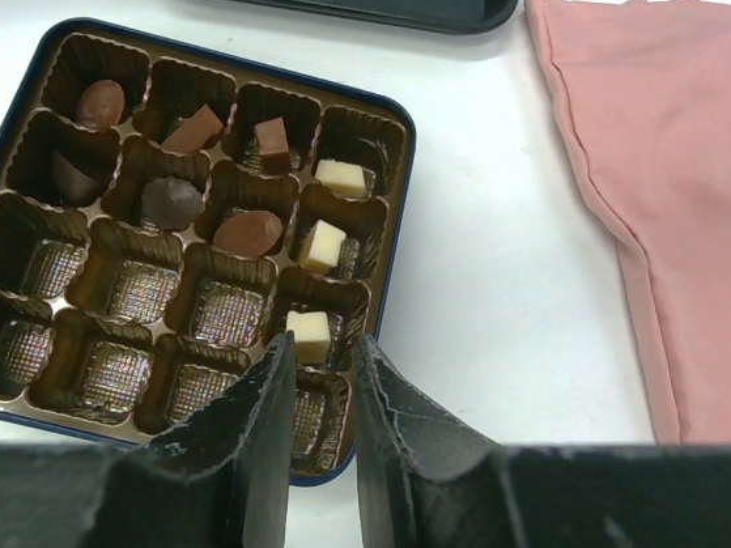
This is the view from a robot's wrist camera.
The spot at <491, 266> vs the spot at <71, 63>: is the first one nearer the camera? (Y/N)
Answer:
N
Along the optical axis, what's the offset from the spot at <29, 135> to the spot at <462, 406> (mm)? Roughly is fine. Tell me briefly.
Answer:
Roughly 55 mm farther from the camera.
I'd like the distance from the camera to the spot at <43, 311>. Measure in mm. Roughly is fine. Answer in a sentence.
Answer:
The depth is 242 mm.
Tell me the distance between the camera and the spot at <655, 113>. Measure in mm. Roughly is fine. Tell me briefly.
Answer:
Around 347 mm.
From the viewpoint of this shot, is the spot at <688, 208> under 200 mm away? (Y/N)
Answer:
N
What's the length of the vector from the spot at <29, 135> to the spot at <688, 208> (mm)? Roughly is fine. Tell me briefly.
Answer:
Roughly 355 mm.
